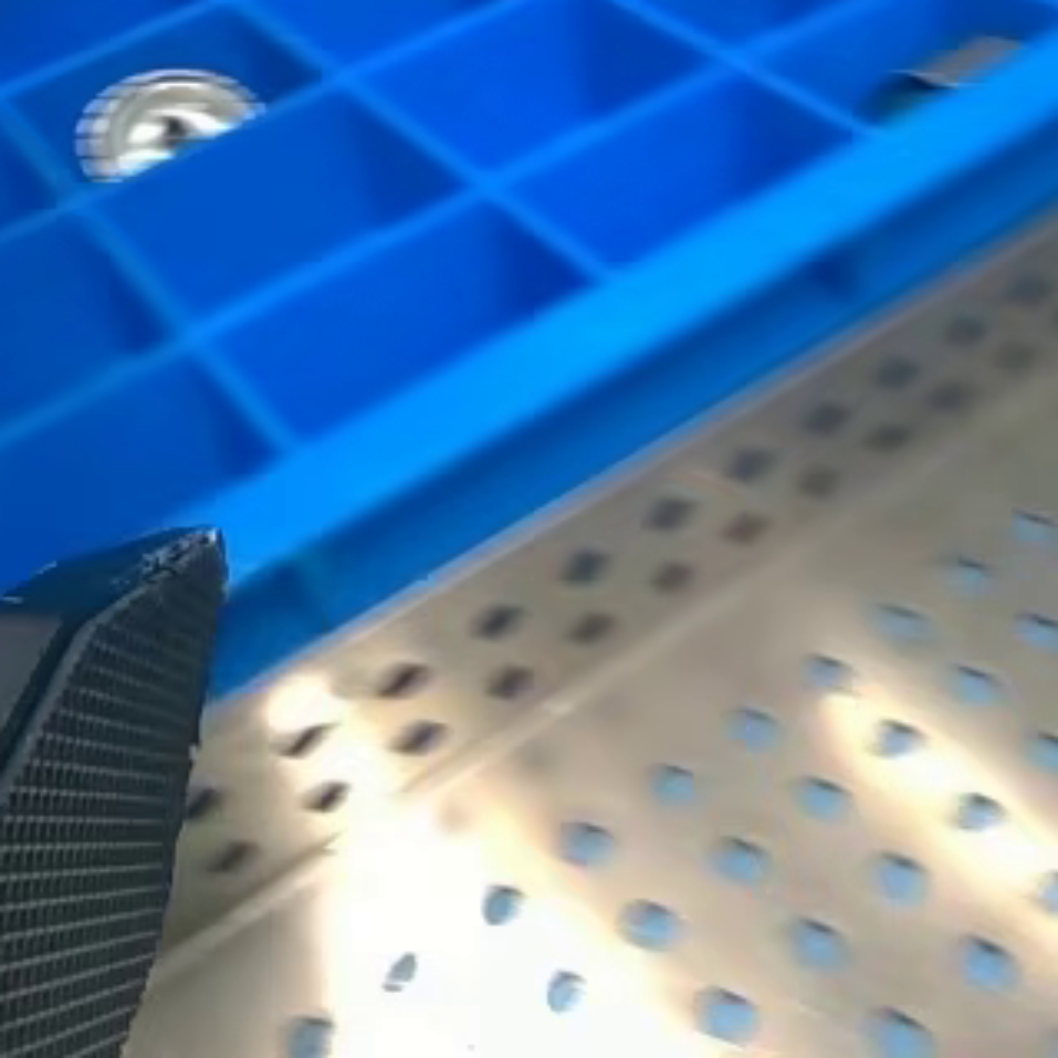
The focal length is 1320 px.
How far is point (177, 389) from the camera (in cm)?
21.5
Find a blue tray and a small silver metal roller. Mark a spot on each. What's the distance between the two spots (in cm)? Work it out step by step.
Blue tray: pixel (545, 197), depth ~ 25.7 cm
Small silver metal roller: pixel (140, 121), depth ~ 28.0 cm
Offset in the image plane ~ 8.8 cm
Depth offset = 28.0 - 25.7 = 2.3 cm
Distance = sqrt(offset in the image plane**2 + depth offset**2) = sqrt(8.8**2 + 2.3**2) = 9.1 cm
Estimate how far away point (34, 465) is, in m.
0.205
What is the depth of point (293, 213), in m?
0.276
